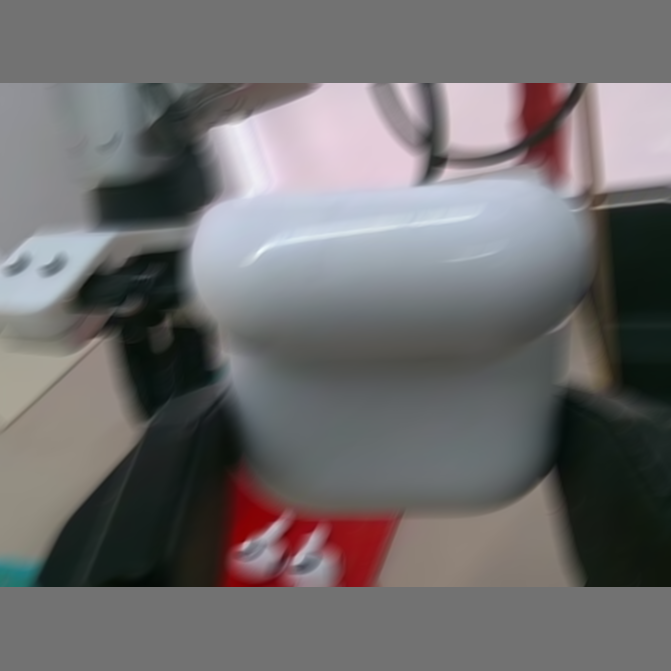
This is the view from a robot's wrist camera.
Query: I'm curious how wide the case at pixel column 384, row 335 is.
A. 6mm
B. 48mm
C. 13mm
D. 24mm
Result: B
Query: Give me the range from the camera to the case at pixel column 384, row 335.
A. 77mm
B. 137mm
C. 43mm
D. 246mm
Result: A
